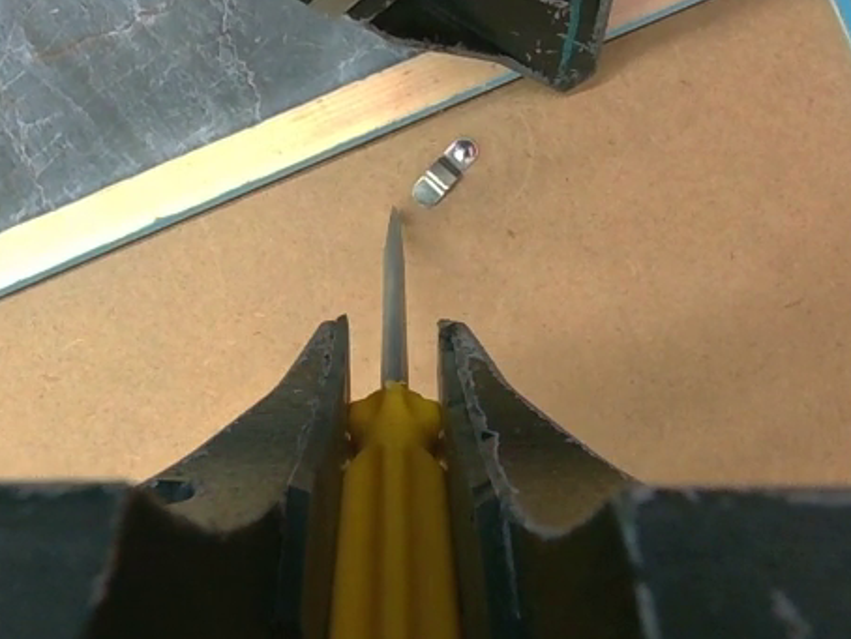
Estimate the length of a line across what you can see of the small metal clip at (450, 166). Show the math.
Actual span ≈ 2.3 cm
Edges: (418, 202), (473, 143)
Apparent span = √((473 - 418)² + (202 - 143)²) = 81 px
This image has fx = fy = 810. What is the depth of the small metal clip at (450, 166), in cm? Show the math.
Distance from the camera = focal length · actual span / apparent span = 810 · 2.3 / 81 = 23.0 cm
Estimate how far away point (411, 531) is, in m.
0.098
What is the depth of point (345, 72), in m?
0.239
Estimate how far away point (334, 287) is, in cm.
22.8
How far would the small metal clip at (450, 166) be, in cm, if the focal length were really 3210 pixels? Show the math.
Distance from the camera = focal length · actual span / apparent span = 3210 · 2.3 / 81 = 91.1 cm
